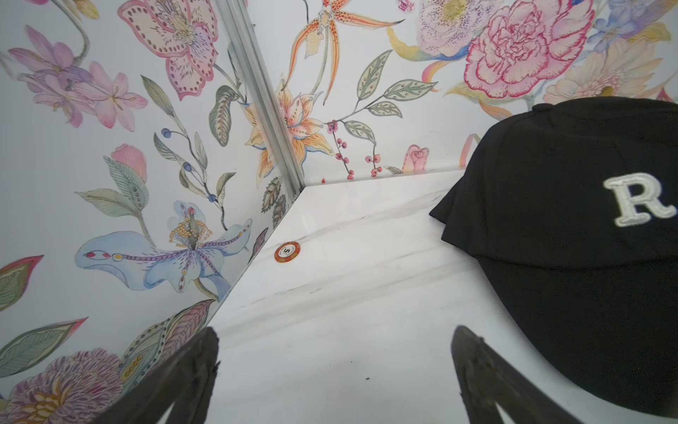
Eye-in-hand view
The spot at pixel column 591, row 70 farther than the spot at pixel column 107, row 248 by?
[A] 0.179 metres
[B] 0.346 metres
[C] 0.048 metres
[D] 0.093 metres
[D] 0.093 metres
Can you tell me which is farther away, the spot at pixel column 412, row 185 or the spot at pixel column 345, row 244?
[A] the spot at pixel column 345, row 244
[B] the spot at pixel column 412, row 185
[B] the spot at pixel column 412, row 185
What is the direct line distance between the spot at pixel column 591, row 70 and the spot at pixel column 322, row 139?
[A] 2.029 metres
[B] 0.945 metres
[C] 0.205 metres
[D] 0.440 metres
[D] 0.440 metres
